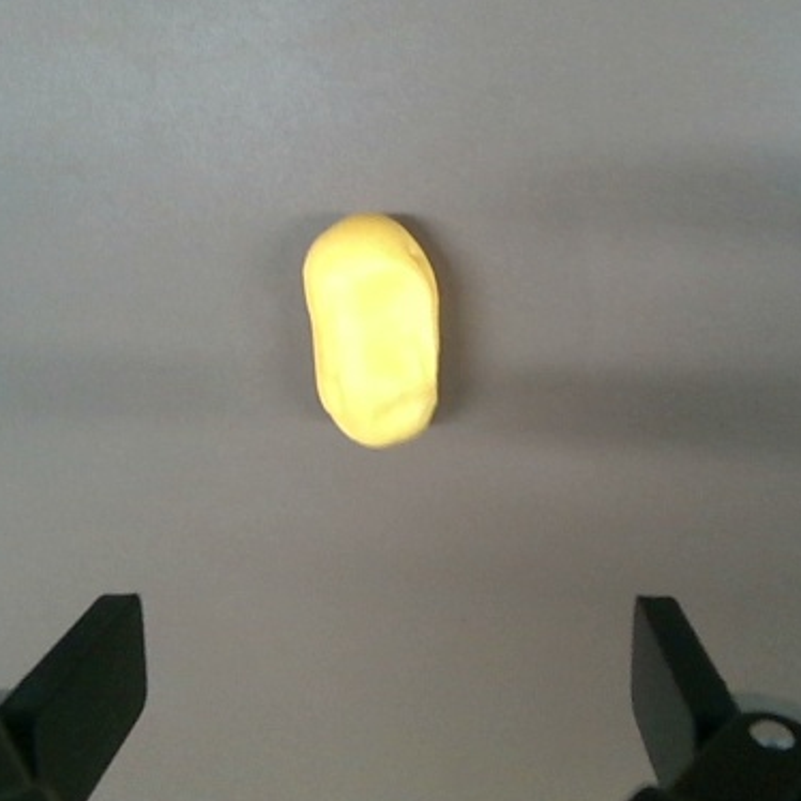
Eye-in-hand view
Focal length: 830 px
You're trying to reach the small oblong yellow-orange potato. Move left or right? Relative to my fingers, the small oblong yellow-orange potato is on my left.
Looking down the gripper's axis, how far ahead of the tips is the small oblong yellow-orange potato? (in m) Along where the gripper points, the separation between its tips and the small oblong yellow-orange potato is 0.151 m.
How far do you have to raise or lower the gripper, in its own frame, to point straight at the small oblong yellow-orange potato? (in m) The vertical component of the small oblong yellow-orange potato's offset from the gripper axis, in the wrist image, is 0.073 m up.
